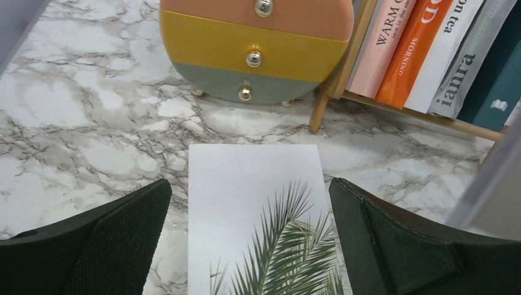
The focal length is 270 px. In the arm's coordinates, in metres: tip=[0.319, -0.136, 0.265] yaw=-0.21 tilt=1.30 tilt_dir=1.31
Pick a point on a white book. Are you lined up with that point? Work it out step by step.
White book: at (424, 91)
Spot straight below the gripper: (228, 227)
Error right in the picture ≈ 0.239 m
Error up in the picture ≈ 0.162 m
Picture right, in the arm's axes = (cos(yaw), sin(yaw)) = (cos(-0.21), sin(-0.21)) = (0.978, -0.208)
Picture up, in the arm's axes = (-sin(yaw), cos(yaw)) = (0.208, 0.978)
Move = error right · picture right + error up · picture up = 0.239 · (0.978, -0.208) + 0.162 · (0.208, 0.978) = (0.267, 0.109) m
New position = tip + move = (0.319, -0.136) + (0.267, 0.109) = (0.586, -0.027) m
Length of the move = √(0.267² + 0.109²) = 0.288 m
Lined up (within 0.02 m)? 0.288 ≥ 0.02, so no
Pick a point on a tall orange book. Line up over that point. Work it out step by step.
Tall orange book: at (415, 53)
Spot straight below the gripper: (228, 227)
Error right in the picture ≈ 0.205 m
Error up in the picture ≈ 0.187 m
Picture right, in the arm's axes = (cos(yaw), sin(yaw)) = (cos(-0.21), sin(-0.21)) = (0.978, -0.208)
Picture up, in the arm's axes = (-sin(yaw), cos(yaw)) = (0.208, 0.978)
Move = error right · picture right + error up · picture up = 0.205 · (0.978, -0.208) + 0.187 · (0.208, 0.978) = (0.239, 0.140) m
New position = tip + move = (0.319, -0.136) + (0.239, 0.140) = (0.558, 0.004) m
Length of the move = √(0.239² + 0.140²) = 0.277 m
Lined up already (within 0.02 m)? 0.277 ≥ 0.02, so no
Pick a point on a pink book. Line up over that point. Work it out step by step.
Pink book: at (384, 43)
Spot straight below the gripper: (228, 227)
Error right in the picture ≈ 0.170 m
Error up in the picture ≈ 0.201 m
Picture right, in the arm's axes = (cos(yaw), sin(yaw)) = (cos(-0.21), sin(-0.21)) = (0.978, -0.208)
Picture up, in the arm's axes = (-sin(yaw), cos(yaw)) = (0.208, 0.978)
Move = error right · picture right + error up · picture up = 0.170 · (0.978, -0.208) + 0.201 · (0.208, 0.978) = (0.208, 0.161) m
New position = tip + move = (0.319, -0.136) + (0.208, 0.161) = (0.527, 0.025) m
Length of the move = √(0.208² + 0.161²) = 0.263 m
Lined up already (within 0.02 m)? 0.263 ≥ 0.02, so no
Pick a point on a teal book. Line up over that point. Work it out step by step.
Teal book: at (494, 91)
Spot straight below the gripper: (228, 227)
Error right in the picture ≈ 0.311 m
Error up in the picture ≈ 0.151 m
Picture right, in the arm's axes = (cos(yaw), sin(yaw)) = (cos(-0.21), sin(-0.21)) = (0.978, -0.208)
Picture up, in the arm's axes = (-sin(yaw), cos(yaw)) = (0.208, 0.978)
Move = error right · picture right + error up · picture up = 0.311 · (0.978, -0.208) + 0.151 · (0.208, 0.978) = (0.336, 0.083) m
New position = tip + move = (0.319, -0.136) + (0.336, 0.083) = (0.655, -0.053) m
Length of the move = √(0.336² + 0.083²) = 0.346 m
Lined up already (within 0.02 m)? 0.346 ≥ 0.02, so no
